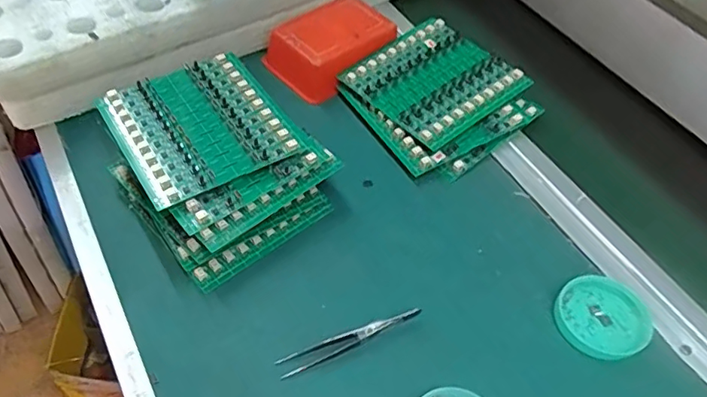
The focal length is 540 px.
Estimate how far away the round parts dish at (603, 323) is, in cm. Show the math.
Edges: (553, 318), (651, 319)
Physical size across the line of sight: about 7.6 cm
Size in pixels = sqrt((651 - 553)^2 + (319 - 318)^2) = 98 px
Depth = focal length * physical size / size in pixels = 540 * 7.6 / 98 = 41.9 cm
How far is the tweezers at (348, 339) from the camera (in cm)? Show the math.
Edges: (291, 370), (418, 315)
Physical size across the line of sight: about 10.4 cm
Size in pixels = sqrt((418 - 291)^2 + (370 - 315)^2) = 138 px
Depth = focal length * physical size / size in pixels = 540 * 10.4 / 138 = 40.7 cm
